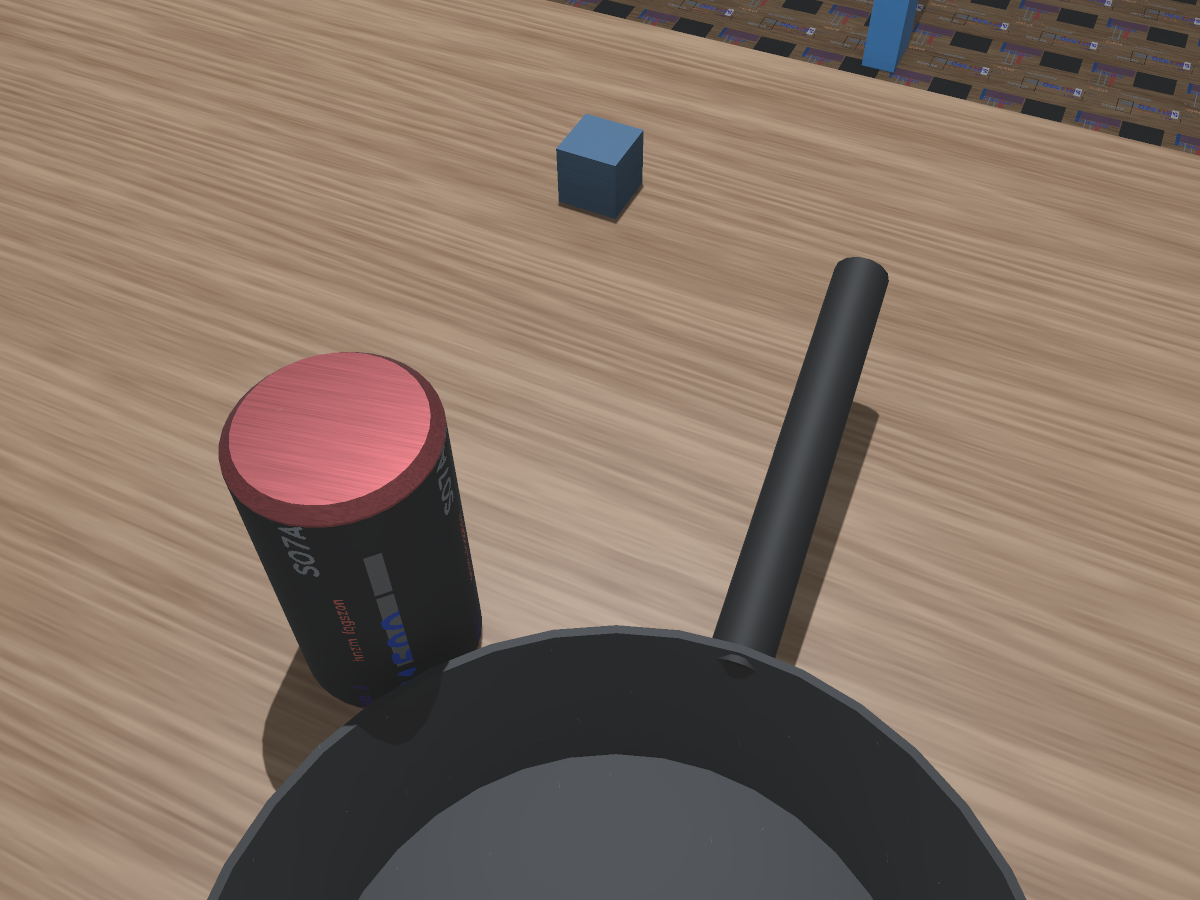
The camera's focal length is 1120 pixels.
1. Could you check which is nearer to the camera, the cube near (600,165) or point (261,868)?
point (261,868)
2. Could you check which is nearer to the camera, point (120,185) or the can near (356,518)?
the can near (356,518)
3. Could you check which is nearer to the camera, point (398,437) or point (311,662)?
point (398,437)
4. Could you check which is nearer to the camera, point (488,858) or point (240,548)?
point (488,858)
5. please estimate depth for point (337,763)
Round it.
14 inches
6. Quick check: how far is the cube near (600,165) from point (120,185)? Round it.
10 inches
